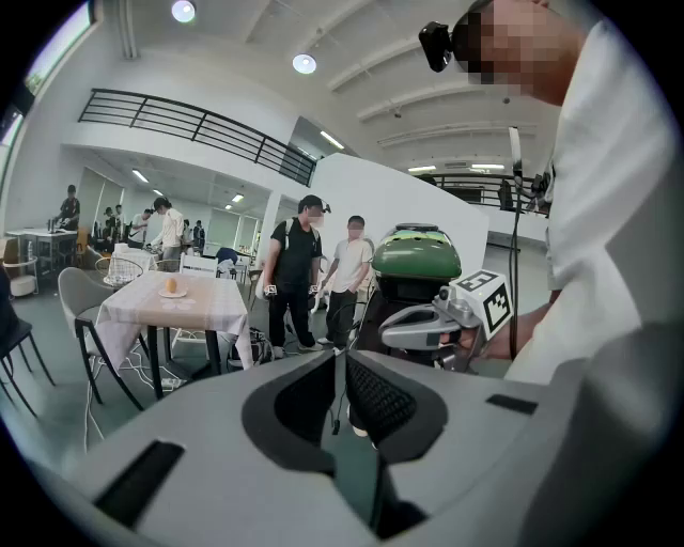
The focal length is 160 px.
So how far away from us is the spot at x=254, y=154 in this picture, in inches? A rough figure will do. 121 in or so.
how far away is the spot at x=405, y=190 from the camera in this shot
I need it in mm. Depth: 2335 mm.
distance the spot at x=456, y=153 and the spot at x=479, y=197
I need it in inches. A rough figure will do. About 144 in, straight-line.
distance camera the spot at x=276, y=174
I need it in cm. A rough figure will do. Estimated at 350 cm.
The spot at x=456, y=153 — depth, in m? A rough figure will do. Maybe 4.65 m.
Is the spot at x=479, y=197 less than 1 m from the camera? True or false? false
